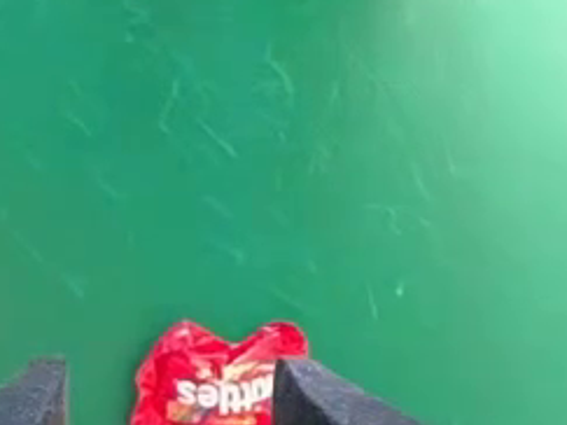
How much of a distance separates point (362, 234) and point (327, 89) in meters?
0.08

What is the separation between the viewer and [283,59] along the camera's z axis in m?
0.40

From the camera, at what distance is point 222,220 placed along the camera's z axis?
36.7 centimetres

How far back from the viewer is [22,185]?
339 mm

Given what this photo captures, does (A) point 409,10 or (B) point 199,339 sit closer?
(B) point 199,339

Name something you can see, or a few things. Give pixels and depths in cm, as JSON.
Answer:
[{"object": "red packet", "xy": [208, 398], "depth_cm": 32.7}]

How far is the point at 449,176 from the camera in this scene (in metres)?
0.41

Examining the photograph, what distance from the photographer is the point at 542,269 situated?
416 millimetres

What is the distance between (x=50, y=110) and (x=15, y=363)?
0.12 metres

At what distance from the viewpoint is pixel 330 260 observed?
379mm

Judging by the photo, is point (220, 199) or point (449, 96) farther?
point (449, 96)

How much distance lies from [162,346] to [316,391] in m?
0.25

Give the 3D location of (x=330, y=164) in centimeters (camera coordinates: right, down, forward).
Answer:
(2.1, -2.3, 39.4)

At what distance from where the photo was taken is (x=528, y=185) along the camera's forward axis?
428mm

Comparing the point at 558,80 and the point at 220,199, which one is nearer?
the point at 220,199

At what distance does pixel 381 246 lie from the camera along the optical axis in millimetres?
390

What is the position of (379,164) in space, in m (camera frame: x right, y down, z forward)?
(0.045, -0.023, 0.403)

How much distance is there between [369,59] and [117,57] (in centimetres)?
13.2
